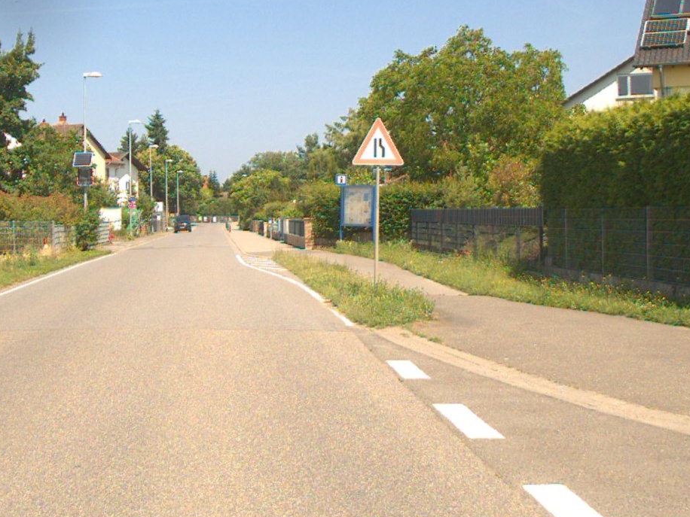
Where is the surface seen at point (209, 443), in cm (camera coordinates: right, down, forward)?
(-91, 118, 813)

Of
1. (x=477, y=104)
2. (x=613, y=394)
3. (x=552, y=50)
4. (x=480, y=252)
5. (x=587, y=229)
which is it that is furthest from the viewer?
(x=552, y=50)

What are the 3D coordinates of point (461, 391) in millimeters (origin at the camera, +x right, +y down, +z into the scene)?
(1007, 1107, 10800)

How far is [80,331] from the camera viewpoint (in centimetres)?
1558

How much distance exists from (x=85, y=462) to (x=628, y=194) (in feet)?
54.8

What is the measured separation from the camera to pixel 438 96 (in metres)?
57.5

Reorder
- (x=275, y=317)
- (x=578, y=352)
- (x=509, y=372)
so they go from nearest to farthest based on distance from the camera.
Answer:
(x=509, y=372)
(x=578, y=352)
(x=275, y=317)

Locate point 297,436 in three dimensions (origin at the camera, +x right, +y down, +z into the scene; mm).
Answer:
(-330, 1183, 8516)

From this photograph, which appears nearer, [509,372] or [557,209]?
[509,372]

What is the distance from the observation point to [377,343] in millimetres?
14670

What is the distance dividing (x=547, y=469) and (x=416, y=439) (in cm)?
104

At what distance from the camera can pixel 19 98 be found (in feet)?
184

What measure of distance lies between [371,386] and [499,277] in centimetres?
1729

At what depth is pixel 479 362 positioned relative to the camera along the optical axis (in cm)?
1314

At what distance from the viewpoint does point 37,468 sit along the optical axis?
728 cm

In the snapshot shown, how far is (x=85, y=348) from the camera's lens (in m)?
13.6

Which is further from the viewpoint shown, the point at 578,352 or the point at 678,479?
the point at 578,352

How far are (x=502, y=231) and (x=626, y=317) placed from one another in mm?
14719

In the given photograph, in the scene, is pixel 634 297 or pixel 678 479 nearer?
pixel 678 479

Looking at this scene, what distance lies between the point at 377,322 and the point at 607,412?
7.17m

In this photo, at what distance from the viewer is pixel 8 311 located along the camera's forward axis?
771 inches

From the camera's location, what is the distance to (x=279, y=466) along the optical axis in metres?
7.52

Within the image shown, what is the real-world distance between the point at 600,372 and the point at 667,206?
31.7ft
